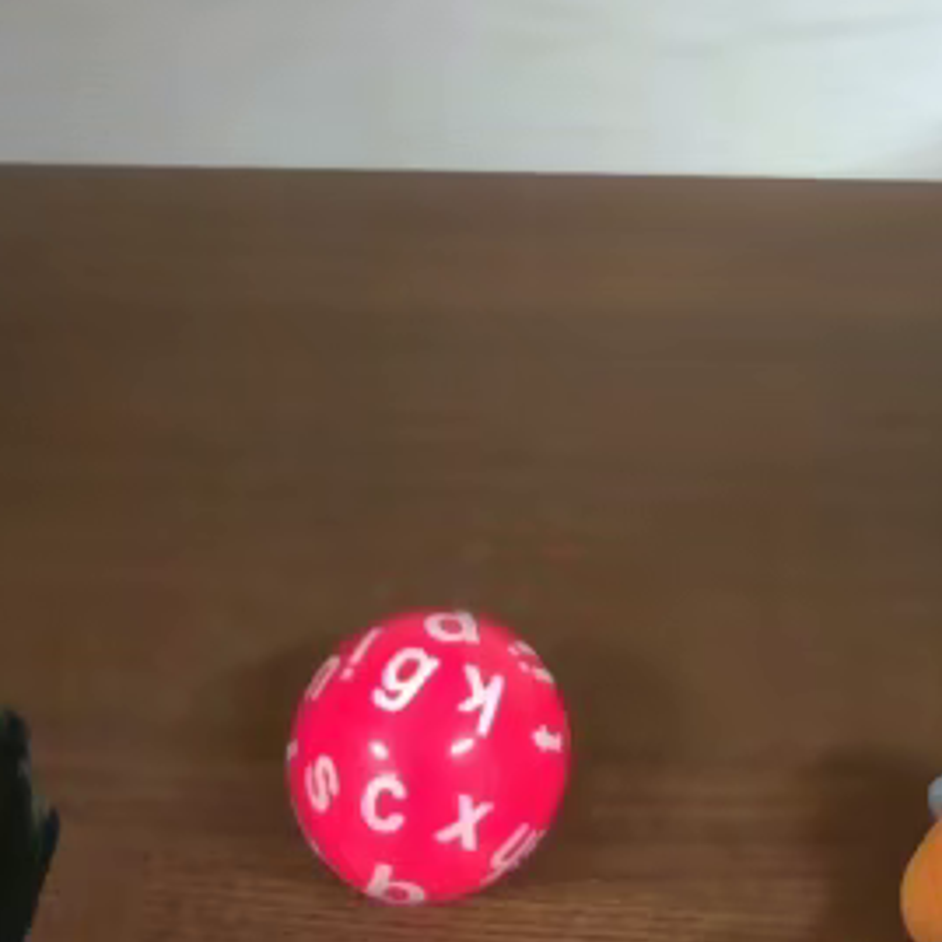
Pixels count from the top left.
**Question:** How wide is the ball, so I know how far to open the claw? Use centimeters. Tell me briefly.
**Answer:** Around 6.1 centimeters across.

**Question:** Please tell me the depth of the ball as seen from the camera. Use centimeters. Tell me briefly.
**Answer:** About 23.9 centimeters from the camera.

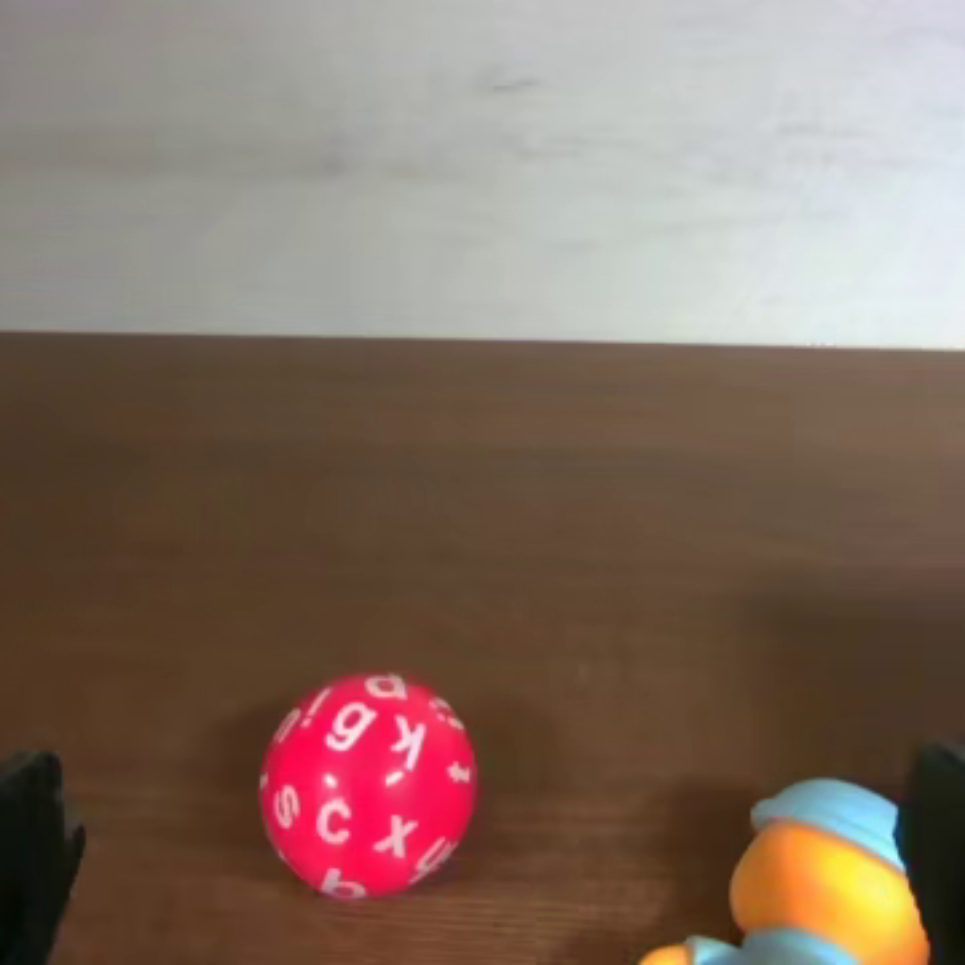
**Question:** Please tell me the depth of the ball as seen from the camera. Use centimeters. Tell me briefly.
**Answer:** About 23.9 centimeters from the camera.

